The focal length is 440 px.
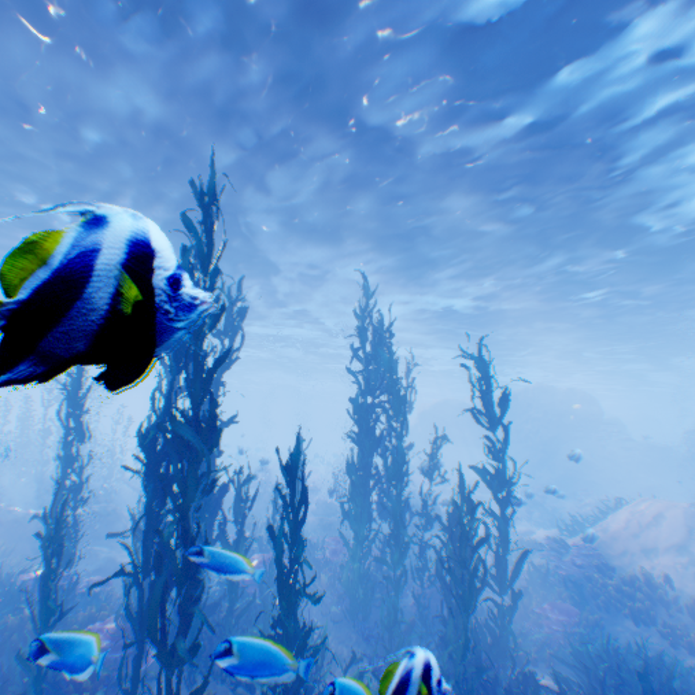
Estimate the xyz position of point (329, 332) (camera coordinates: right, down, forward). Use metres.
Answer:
(-1.40, -0.99, 32.34)

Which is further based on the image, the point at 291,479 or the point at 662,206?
the point at 662,206

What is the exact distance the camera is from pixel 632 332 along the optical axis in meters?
29.5

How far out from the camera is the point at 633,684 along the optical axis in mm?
7972

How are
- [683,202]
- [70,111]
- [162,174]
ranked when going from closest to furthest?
[70,111]
[162,174]
[683,202]

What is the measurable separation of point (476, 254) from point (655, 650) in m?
13.7

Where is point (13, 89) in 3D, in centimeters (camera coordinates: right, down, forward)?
(-782, -597, 1017)

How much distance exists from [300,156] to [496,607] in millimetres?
12134

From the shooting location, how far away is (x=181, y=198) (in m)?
14.7

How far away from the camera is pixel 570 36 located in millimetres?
8901

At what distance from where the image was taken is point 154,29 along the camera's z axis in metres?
8.70

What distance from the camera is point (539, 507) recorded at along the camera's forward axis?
1089 inches

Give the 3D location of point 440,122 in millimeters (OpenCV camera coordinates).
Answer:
(2204, -5374, 11144)

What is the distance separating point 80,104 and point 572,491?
3146 centimetres

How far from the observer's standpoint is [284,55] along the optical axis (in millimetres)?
9291

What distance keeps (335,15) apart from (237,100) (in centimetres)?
309

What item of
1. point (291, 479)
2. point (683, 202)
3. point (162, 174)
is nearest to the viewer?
point (291, 479)

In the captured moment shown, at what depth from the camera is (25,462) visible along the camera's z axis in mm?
26835

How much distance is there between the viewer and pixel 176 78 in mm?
9860

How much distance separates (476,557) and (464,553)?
0.87 feet

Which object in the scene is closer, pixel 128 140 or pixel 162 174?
pixel 128 140

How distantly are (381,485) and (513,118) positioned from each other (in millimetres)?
9675

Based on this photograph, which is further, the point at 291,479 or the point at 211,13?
the point at 211,13
